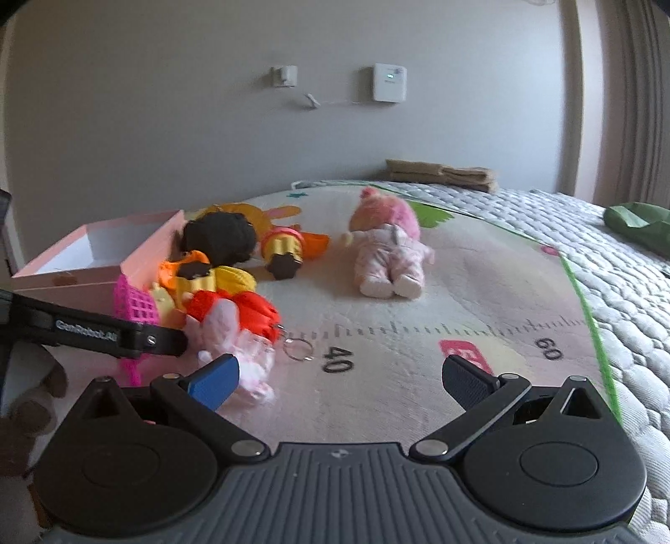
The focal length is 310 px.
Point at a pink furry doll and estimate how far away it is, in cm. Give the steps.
Location: (385, 233)
Opposite edges: (347, 233), (423, 261)
Apparent span = √((423 - 347)² + (261 - 233)²) = 81 px
Actual span ≈ 9.2 cm
Distance from the camera = focal length · actual span / apparent span = 310 · 9.2 / 81 = 35.2 cm
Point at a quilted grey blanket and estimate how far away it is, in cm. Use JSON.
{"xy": [608, 267], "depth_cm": 51.9}
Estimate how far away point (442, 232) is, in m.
0.448
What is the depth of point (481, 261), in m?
0.376
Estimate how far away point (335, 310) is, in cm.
29.2
